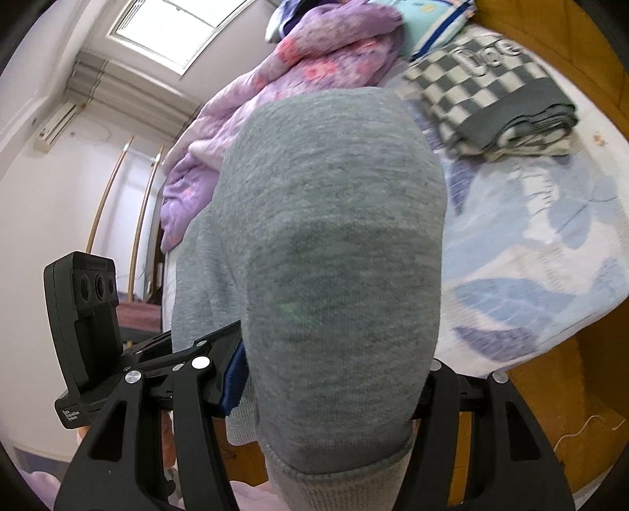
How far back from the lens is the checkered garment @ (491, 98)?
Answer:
Roughly 11.6 inches.
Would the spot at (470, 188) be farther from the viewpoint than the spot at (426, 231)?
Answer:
Yes.
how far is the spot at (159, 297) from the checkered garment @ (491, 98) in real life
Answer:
Approximately 95.3 inches.
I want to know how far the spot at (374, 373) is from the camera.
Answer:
The depth is 2.7 inches.
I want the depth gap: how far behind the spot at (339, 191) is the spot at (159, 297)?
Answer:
by 70.4 inches
